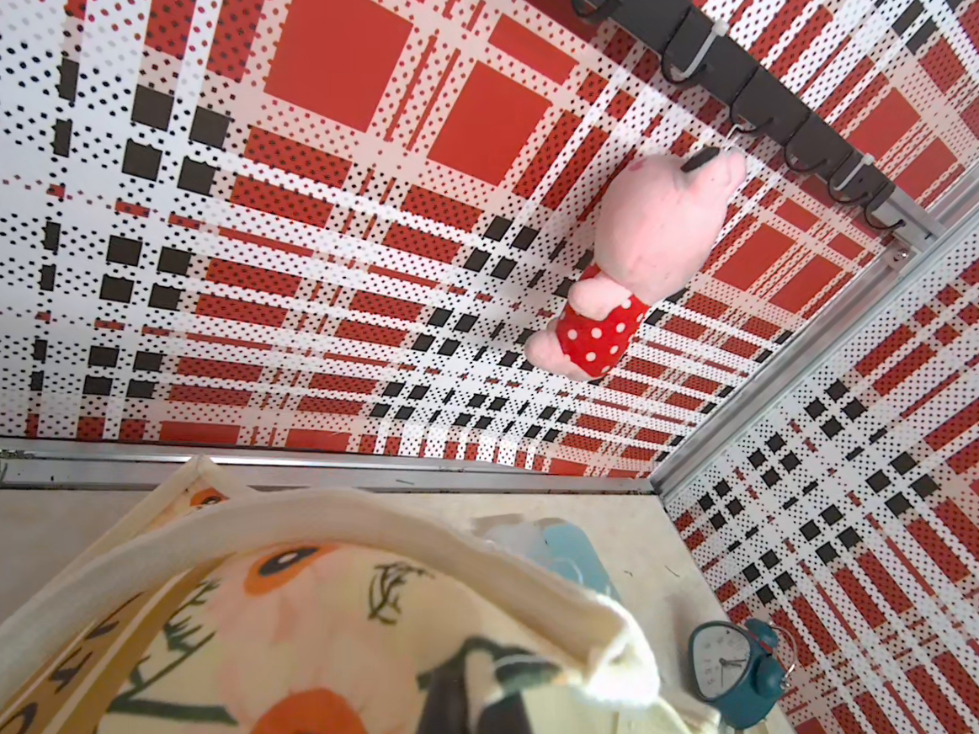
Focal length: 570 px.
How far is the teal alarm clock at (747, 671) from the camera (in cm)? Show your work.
Actual size ≈ 8.9 cm
Opposite edges: (694, 681), (783, 666)
Size in pixels = √((783 − 694)² + (681 − 666)²) = 90 px
Depth = focal length × actual size ÷ size in pixels = 570 × 8.9 ÷ 90 = 56.4 cm
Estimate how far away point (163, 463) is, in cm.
49.9
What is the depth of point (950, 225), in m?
0.638
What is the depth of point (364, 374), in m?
0.560
